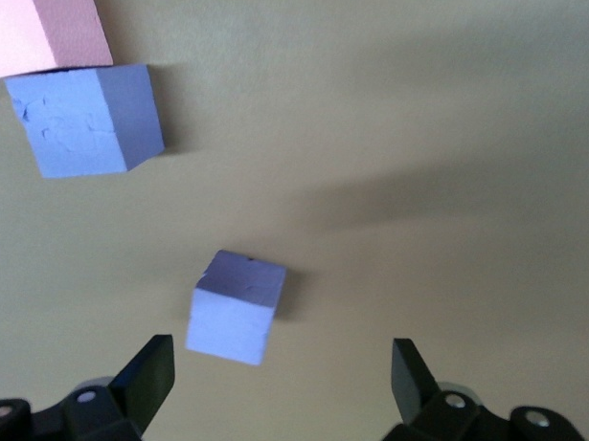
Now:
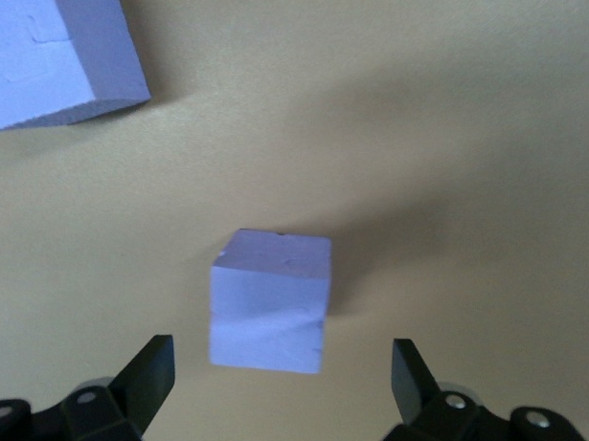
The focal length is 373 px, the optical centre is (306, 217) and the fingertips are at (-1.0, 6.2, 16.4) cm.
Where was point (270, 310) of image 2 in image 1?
[232, 322]
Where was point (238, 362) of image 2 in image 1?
[205, 351]
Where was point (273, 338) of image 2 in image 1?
[231, 339]
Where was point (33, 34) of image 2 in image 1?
[90, 125]
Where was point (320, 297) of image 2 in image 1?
[267, 318]
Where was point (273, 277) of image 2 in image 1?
[236, 301]
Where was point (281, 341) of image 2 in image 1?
[236, 342]
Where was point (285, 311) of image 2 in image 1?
[242, 324]
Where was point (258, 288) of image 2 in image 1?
[225, 306]
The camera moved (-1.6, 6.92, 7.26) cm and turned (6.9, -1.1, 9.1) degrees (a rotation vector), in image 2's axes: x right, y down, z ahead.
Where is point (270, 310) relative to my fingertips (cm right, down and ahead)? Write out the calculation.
Match in image 1: (232, 322)
Lens distortion: small
Without the rotation = (232, 322) rotated by (-6.9, 1.1, -9.1) degrees = (258, 382)
Parallax in y = 382 - 310 = 72 px
Pixels from centre = 382 - 217 = 165 px
Depth = (focal length · move down - pixels from centre · move ahead) / parallax = (373 · 6.92 - 165 · 7.26) / 72 = (2581.16 - 1197.9) / 72 = 1383.26 / 72 = 19.2 cm
Right of the camera = (x - centre x) · depth / focal length = (270 - 306) · 19.2 / 373 = -1.9 cm
Down from the camera = (y - centre y) · depth / focal length = (310 - 217) · 19.2 / 373 = 4.8 cm
From the fingertips = (right, down, depth) - fingertips = (-1.9, 4.8, 19.2) - (-1.0, 6.2, 16.4) = (-0.9, -1.4, 2.8) cm
Is that point where the fingertips would close? no
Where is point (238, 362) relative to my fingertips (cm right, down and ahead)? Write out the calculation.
Match in image 1: (205, 351)
Lens distortion: small
Without the rotation = (205, 351) rotated by (-6.9, 1.1, -9.1) degrees = (234, 418)
Parallax in y = 418 - 362 = 56 px
Pixels from centre = 418 - 217 = 201 px
Depth = (focal length · move down - pixels from centre · move ahead) / parallax = (373 · 6.92 - 201 · 7.26) / 56 = (2581.16 - 1459.26) / 56 = 1121.9 / 56 = 20.0 cm
Right of the camera = (x - centre x) · depth / focal length = (238 - 306) · 20.0 / 373 = -3.6 cm
Down from the camera = (y - centre y) · depth / focal length = (362 - 217) · 20.0 / 373 = 7.8 cm
From the fingertips = (right, down, depth) - fingertips = (-3.6, 7.8, 20.0) - (-1.0, 6.2, 16.4) = (-2.6, 1.6, 3.6) cm
Is that point where the fingertips would close? no
